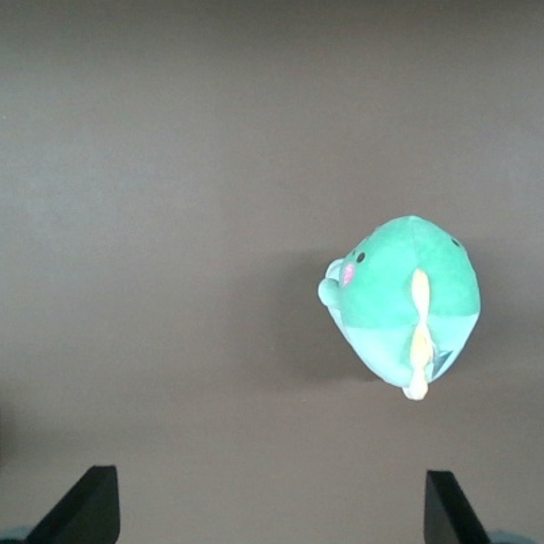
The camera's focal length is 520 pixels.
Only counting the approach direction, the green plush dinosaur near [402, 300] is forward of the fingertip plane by 20 cm.
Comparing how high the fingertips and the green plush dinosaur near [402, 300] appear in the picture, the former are lower.
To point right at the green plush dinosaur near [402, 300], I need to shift 8 cm right and 3 cm up.
